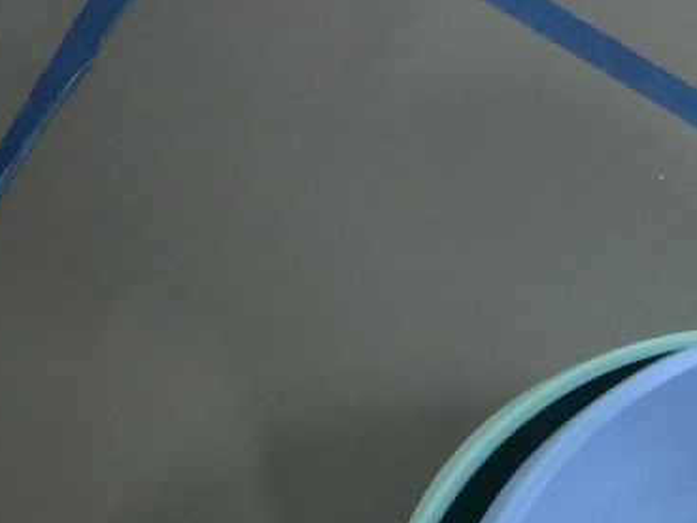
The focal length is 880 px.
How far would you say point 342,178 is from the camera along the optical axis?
24.4 cm

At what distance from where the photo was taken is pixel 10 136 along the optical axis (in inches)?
9.35

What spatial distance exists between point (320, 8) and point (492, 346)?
10.6 centimetres

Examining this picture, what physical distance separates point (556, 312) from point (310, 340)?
70 mm

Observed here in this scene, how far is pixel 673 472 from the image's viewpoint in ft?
0.645

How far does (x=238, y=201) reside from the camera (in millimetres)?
241

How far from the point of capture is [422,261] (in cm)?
24.5

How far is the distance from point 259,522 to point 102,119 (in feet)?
0.386

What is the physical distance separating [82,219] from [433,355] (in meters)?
0.103

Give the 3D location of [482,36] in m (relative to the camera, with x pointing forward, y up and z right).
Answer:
(0.248, 0.063, 0.038)

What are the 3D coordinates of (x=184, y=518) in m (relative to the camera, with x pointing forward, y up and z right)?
(0.238, -0.070, -0.045)

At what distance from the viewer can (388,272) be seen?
244 millimetres

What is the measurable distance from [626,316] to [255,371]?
0.106 metres

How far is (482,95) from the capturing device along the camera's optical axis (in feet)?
0.812

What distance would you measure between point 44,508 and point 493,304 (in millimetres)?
134

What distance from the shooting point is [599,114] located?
0.250m

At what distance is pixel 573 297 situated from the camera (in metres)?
0.249

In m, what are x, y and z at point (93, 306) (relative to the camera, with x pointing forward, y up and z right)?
(0.238, -0.012, -0.069)
